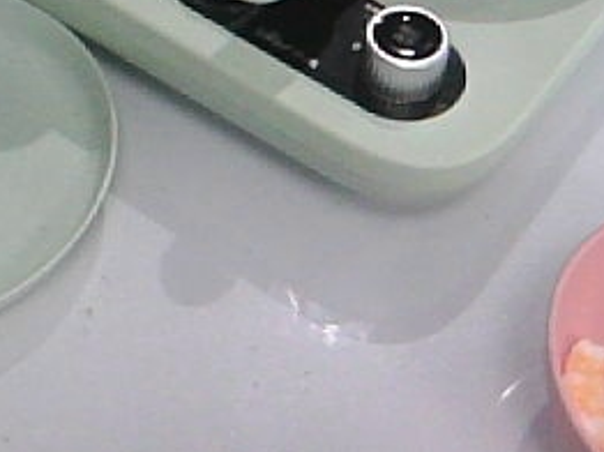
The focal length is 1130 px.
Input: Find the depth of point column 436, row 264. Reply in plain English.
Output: The camera is separated from point column 436, row 264 by 46.2cm.
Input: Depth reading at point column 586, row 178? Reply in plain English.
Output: The estimated depth of point column 586, row 178 from the camera is 49.0cm.
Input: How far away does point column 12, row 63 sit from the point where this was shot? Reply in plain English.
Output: From where the picture was taken, point column 12, row 63 is about 49.4cm away.
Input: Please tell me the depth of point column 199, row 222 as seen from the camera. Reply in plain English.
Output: In camera coordinates, point column 199, row 222 has a depth of 46.4cm.
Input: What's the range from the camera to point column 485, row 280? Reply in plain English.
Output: The distance between the lens and point column 485, row 280 is 45.9cm.
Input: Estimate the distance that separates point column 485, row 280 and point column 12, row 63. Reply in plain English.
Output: Straight-line distance, point column 485, row 280 to point column 12, row 63: 22.3cm.
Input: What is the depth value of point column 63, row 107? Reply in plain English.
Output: Relative to the camera, point column 63, row 107 sits at a depth of 48.3cm.
